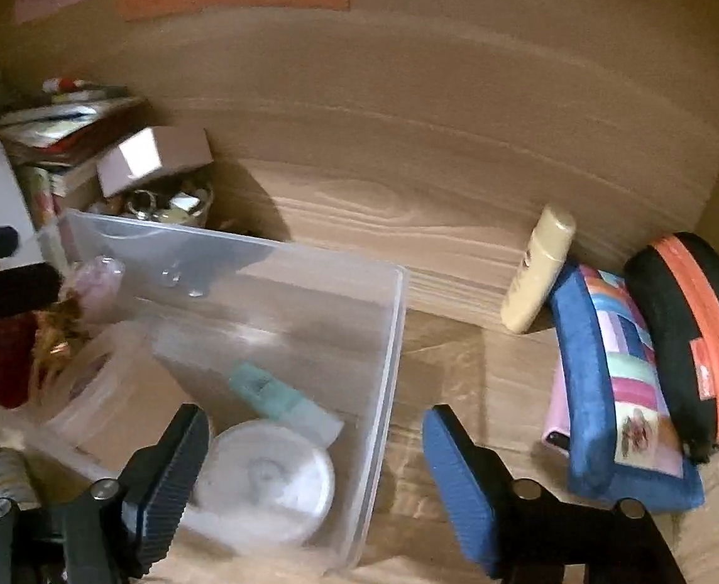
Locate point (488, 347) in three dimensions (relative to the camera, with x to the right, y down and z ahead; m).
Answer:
(0.098, 0.041, 0.282)

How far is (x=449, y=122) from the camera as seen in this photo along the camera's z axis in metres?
0.259

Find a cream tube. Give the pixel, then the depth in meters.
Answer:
(540,275), 0.256 meters

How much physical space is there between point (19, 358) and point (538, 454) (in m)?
0.304

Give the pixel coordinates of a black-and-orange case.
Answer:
(697, 332)

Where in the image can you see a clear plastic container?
(383, 338)

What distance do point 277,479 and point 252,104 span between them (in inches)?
10.61

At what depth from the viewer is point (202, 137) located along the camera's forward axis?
29.5cm

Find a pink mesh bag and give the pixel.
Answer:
[97, 285]

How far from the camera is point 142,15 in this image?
232mm

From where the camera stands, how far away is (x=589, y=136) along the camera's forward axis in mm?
234

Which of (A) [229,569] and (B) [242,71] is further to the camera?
(B) [242,71]

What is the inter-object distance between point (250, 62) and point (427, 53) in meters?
0.133

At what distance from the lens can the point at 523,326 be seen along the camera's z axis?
0.291m

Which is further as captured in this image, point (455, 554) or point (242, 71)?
point (242, 71)

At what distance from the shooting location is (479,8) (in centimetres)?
20.1

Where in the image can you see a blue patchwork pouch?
(615, 376)

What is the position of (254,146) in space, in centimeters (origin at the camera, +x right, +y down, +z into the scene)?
(-8.5, -12.3, 30.2)

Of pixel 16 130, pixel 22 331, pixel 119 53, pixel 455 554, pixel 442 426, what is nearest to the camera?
pixel 442 426

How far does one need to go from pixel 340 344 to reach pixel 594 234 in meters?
0.225

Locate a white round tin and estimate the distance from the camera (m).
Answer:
(266, 479), 0.157 m

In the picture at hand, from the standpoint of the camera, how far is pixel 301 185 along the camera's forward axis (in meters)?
0.316

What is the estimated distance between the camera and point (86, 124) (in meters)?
0.221
